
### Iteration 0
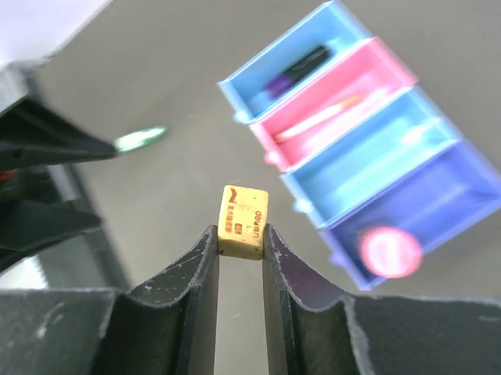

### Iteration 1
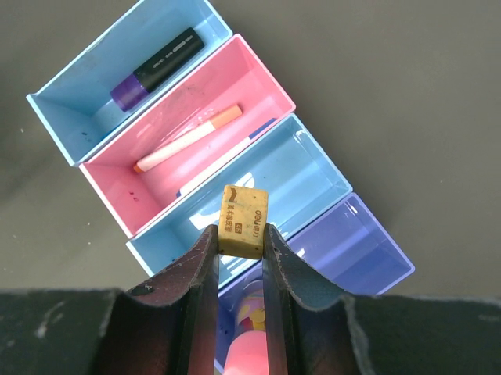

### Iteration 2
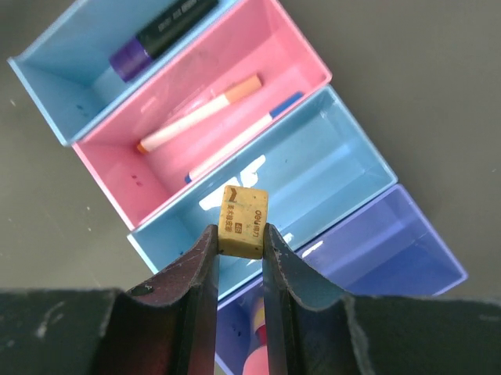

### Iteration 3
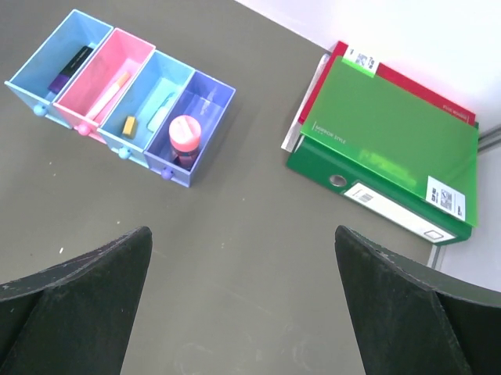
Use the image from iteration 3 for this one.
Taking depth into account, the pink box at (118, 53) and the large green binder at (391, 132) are 19.7 inches apart.
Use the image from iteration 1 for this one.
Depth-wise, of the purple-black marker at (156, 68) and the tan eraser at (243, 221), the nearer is the tan eraser.
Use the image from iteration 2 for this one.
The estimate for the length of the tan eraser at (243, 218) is 1.3 inches.
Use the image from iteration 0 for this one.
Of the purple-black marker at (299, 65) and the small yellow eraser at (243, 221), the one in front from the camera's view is the small yellow eraser.
